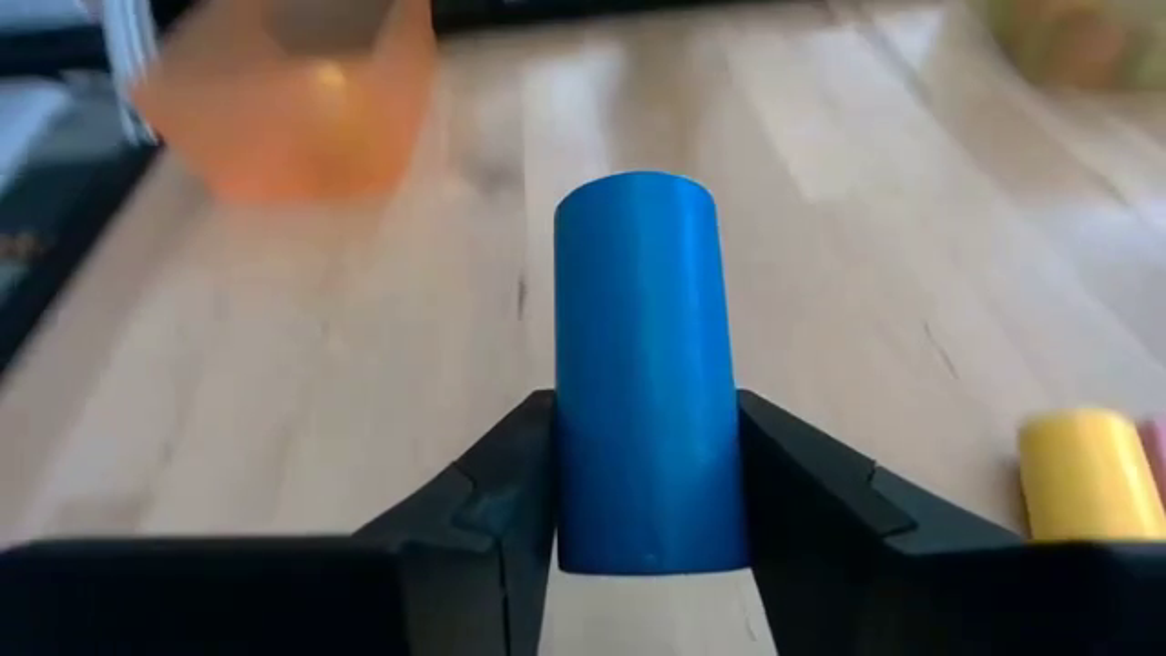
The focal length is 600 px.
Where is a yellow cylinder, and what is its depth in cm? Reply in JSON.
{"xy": [1086, 480], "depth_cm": 16.8}
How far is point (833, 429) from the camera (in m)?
0.217
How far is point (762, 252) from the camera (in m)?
0.284
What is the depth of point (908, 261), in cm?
27.2
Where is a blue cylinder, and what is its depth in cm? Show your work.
Location: (649, 454)
Edge pixels: (642, 173), (653, 572)
Apparent size = sqrt((653 - 642)**2 + (572 - 173)**2) = 399 px
Physical size ~ 6.2 cm
Depth = focal length * physical size / apparent size = 600 * 6.2 / 399 = 9.3 cm
